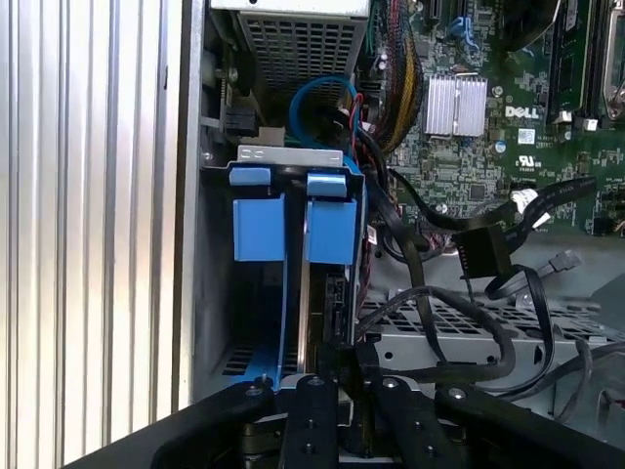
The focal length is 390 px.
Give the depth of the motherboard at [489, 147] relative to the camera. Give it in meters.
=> 0.295 m
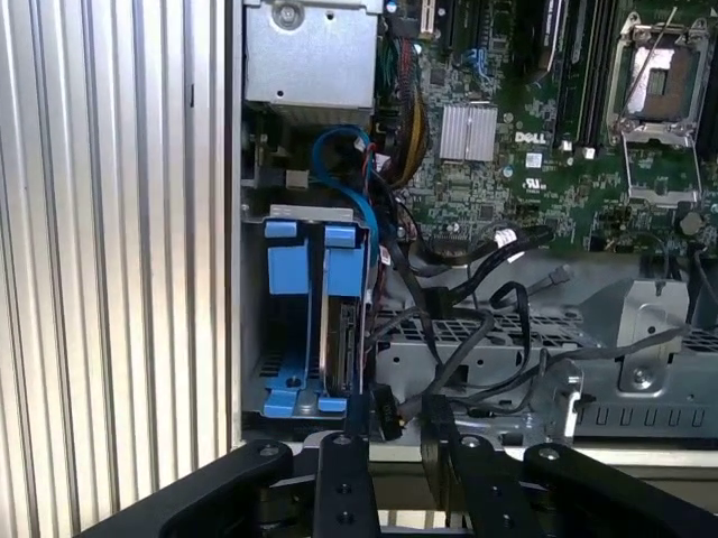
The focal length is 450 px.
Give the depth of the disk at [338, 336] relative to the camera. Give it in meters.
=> 0.256 m
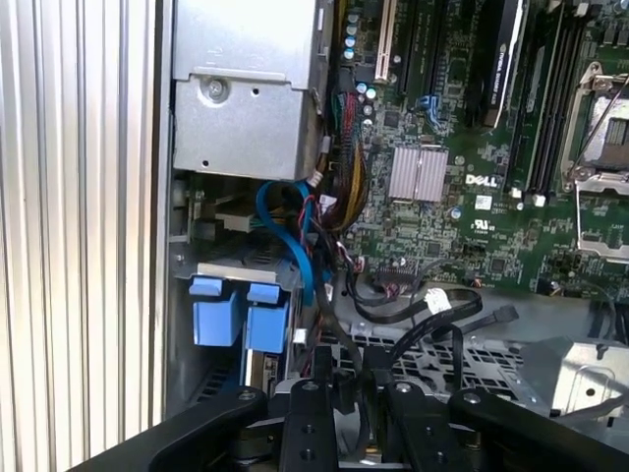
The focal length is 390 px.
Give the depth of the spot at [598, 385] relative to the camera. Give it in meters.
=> 0.269 m
